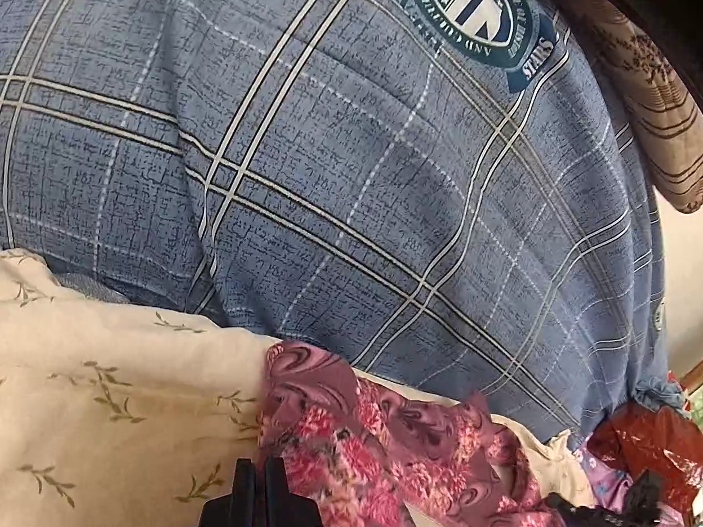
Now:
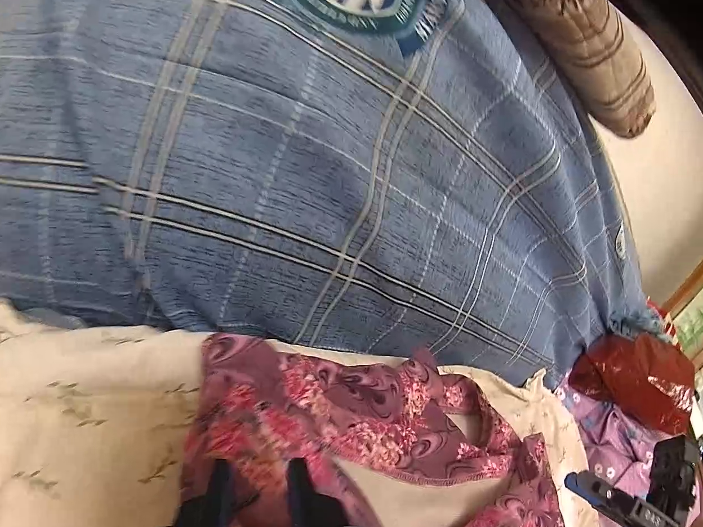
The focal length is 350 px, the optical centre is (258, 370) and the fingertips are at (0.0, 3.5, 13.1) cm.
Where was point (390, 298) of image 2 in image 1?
[456, 335]
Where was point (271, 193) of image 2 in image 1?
[365, 199]
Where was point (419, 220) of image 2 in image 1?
[497, 260]
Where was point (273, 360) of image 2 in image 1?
[352, 383]
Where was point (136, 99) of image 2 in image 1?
[242, 63]
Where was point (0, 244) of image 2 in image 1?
[49, 190]
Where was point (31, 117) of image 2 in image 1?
[119, 55]
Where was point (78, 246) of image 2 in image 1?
[141, 211]
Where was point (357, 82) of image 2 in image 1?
[465, 105]
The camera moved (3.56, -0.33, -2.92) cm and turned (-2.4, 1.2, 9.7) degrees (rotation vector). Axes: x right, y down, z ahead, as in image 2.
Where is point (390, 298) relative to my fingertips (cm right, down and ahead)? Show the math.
Same point in image 1: (456, 335)
Lens distortion: too large to triangulate
Depth by eye ≈ 29.4 cm
Right of the camera ≈ 11.9 cm
Down from the camera ≈ -6.5 cm
Offset = (right, down, depth) - fingertips = (11.9, -6.5, 29.4) - (0.0, 3.5, 13.1) = (11.9, -10.0, 16.3) cm
Between the fingers? no
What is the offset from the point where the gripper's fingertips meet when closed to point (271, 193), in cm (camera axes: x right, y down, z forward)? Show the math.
Same point in image 1: (365, 199)
Lens distortion: too large to triangulate
Depth by eye ≈ 21.9 cm
Right of the camera ≈ 0.9 cm
Down from the camera ≈ -12.2 cm
Offset = (right, down, depth) - fingertips = (0.9, -12.2, 21.9) - (0.0, 3.5, 13.1) = (0.9, -15.7, 8.8) cm
Between the fingers? no
